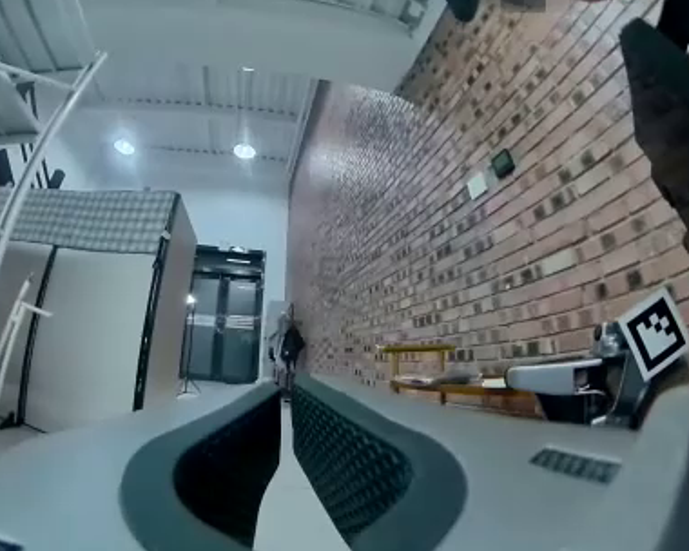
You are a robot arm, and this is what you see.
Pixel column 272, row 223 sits 666.4 centimeters from the camera.
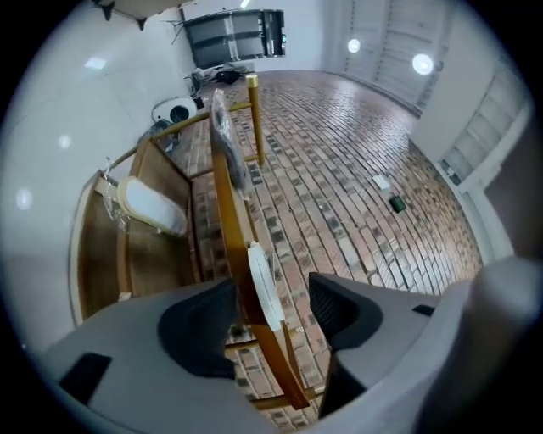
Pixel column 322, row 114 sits 98.3 centimeters from the camera.
